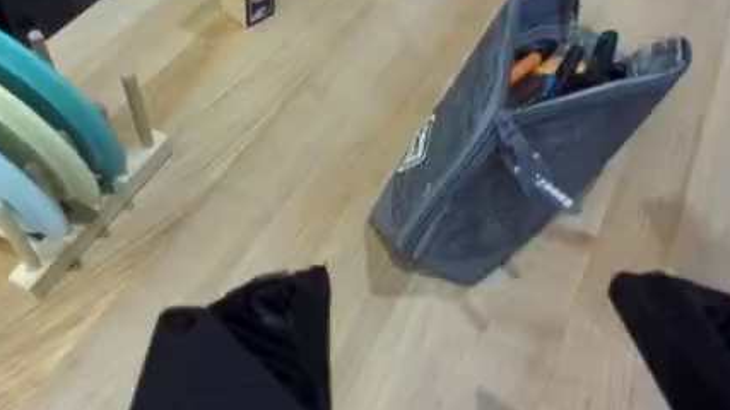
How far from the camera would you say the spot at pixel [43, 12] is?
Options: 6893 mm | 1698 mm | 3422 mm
1698 mm
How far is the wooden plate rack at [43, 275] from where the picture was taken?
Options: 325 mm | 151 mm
325 mm
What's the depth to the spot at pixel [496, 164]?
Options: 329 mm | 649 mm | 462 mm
329 mm
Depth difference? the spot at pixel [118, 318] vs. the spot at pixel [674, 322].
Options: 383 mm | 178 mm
178 mm
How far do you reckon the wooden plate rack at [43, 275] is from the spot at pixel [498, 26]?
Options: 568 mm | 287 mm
287 mm
